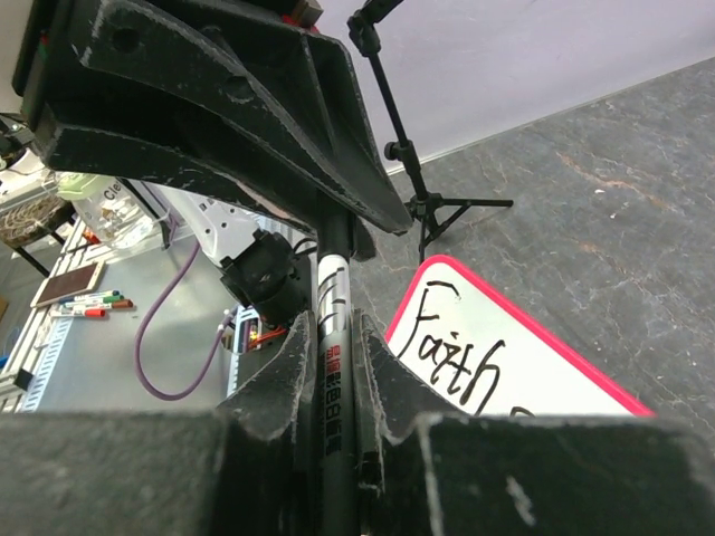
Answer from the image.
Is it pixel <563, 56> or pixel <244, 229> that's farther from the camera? pixel <563, 56>
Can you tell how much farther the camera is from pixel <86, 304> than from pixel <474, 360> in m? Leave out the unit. 0.509
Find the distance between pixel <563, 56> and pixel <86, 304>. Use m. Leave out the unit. 0.895
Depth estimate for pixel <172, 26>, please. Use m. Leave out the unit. 0.125
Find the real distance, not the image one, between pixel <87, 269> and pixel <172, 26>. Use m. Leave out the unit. 0.922
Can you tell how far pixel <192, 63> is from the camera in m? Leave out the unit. 0.134
